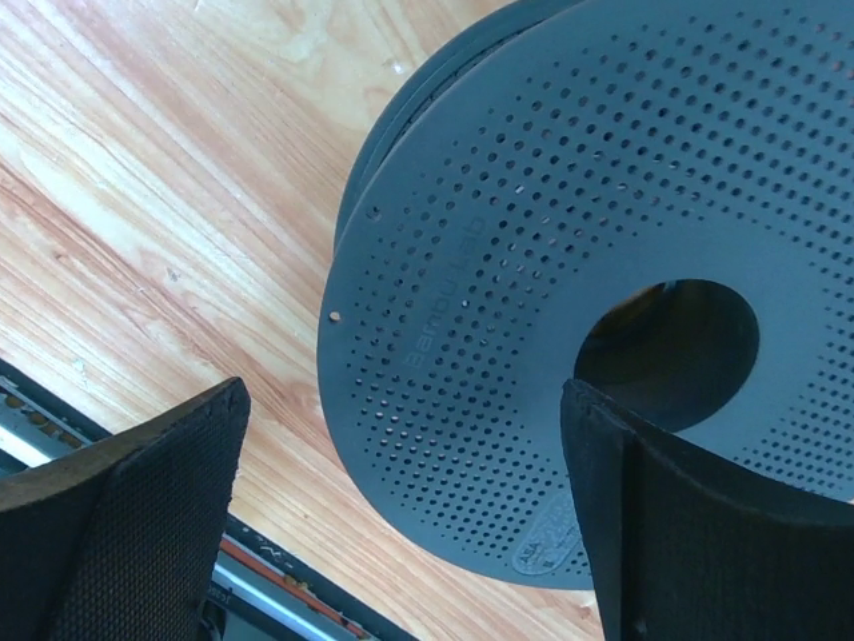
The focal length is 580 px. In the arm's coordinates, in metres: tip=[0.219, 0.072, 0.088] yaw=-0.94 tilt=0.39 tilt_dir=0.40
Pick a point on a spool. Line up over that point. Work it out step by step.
Spool: pixel (671, 203)
Going straight down, the gripper lands at: (403, 370)
Gap right in the picture ~ 0.067 m
Gap up in the picture ~ 0.045 m
Picture right, in the arm's axes = (cos(yaw), sin(yaw)) = (cos(-0.94), sin(-0.94)) = (0.590, -0.808)
Picture up, in the arm's axes = (-sin(yaw), cos(yaw)) = (0.808, 0.590)
Move = gap right * picture right + gap up * picture up = 0.067 * (0.590, -0.808) + 0.045 * (0.808, 0.590) = (0.076, -0.028) m
Goal = tip + move = (0.219, 0.072) + (0.076, -0.028) = (0.295, 0.044) m
Length of the move = sqrt(0.076**2 + (-0.028)**2) = 0.081 m
Lined up to begin with (within 0.02 m)? 0.081 >= 0.02, so no
